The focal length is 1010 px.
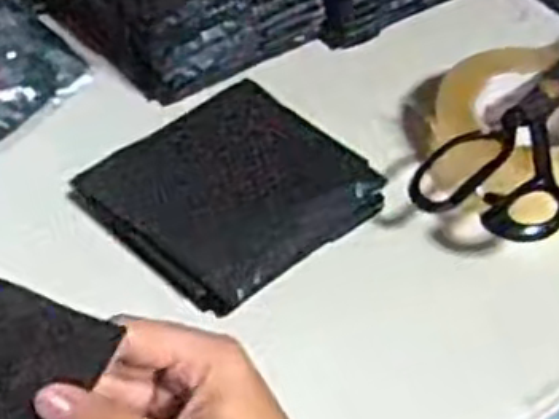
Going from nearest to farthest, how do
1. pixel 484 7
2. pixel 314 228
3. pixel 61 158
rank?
pixel 314 228 < pixel 61 158 < pixel 484 7

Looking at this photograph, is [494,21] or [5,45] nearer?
[5,45]

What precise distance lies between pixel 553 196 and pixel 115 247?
0.268 m

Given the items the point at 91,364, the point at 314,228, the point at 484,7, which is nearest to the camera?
the point at 91,364

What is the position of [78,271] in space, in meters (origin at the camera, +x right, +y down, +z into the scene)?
(-0.123, 0.038, 0.626)

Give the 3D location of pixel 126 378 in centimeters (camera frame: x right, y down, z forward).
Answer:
(-7.0, 7.8, 47.1)

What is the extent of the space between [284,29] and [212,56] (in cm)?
6.2

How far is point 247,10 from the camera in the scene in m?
0.691

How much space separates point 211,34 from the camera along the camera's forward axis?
0.685 metres

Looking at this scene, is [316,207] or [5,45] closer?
[316,207]

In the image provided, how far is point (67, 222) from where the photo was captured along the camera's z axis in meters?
0.645

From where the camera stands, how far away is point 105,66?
2.401ft

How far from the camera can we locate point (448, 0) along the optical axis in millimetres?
799

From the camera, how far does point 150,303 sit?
0.617 m

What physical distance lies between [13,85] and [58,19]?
0.093 metres

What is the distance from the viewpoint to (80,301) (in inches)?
24.33

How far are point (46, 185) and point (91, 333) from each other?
26.1 cm

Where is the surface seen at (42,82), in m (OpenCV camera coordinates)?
(-0.163, -0.088, 0.699)

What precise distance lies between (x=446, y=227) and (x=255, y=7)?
0.658 ft

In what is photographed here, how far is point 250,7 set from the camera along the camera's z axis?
69.1cm

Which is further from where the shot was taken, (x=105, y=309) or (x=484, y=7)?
(x=484, y=7)

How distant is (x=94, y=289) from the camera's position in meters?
0.620

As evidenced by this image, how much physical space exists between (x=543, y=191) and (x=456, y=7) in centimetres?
26.5
